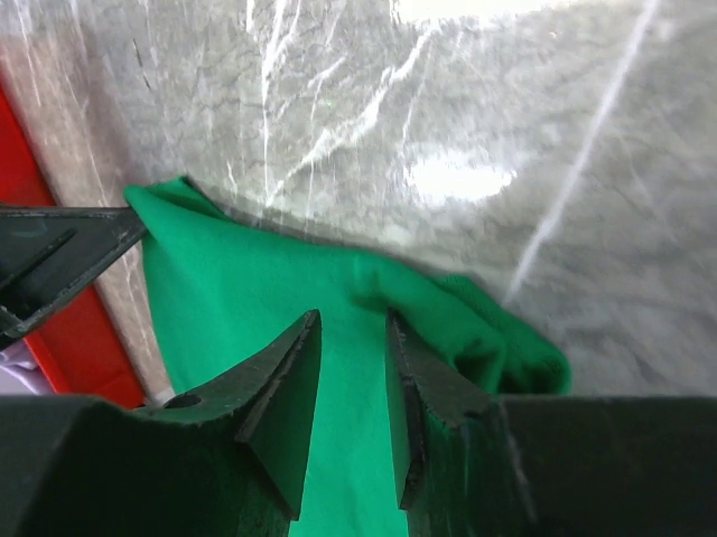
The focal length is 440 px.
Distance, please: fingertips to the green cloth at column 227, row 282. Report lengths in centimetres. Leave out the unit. 7.5
